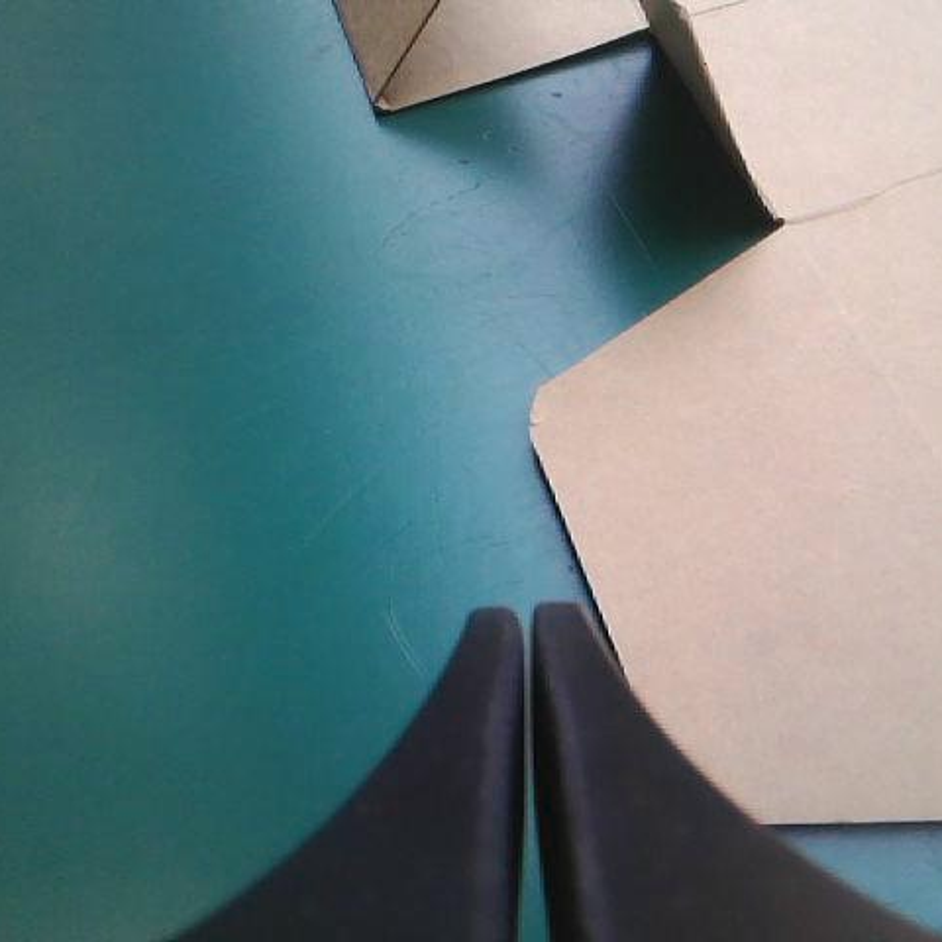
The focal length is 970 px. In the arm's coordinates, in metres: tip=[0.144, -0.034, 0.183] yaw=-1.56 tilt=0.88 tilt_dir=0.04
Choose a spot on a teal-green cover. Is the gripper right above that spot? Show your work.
Teal-green cover: pixel (154, 391)
Going straight down, the gripper lands at: (554, 818)
Error right in the image ≈ -0.110 m
Error up in the image ≈ 0.118 m
Image right, in the arm's axes = (cos(yaw), sin(yaw)) = (cos(-1.56), sin(-1.56)) = (0.011, -1.000)
Image up, in the arm's axes = (-sin(yaw), cos(yaw)) = (1.000, 0.011)
Move = error right × image right + error up × image up = -0.110 × (0.011, -1.000) + 0.118 × (1.000, 0.011) = (0.117, 0.111) m
New position = tip + move = (0.144, -0.034) + (0.117, 0.111) = (0.261, 0.077) m
Distance to move = √(0.117² + 0.111²) = 0.161 m
Lined up (within 0.02 m)? 0.161 ≥ 0.02, so no
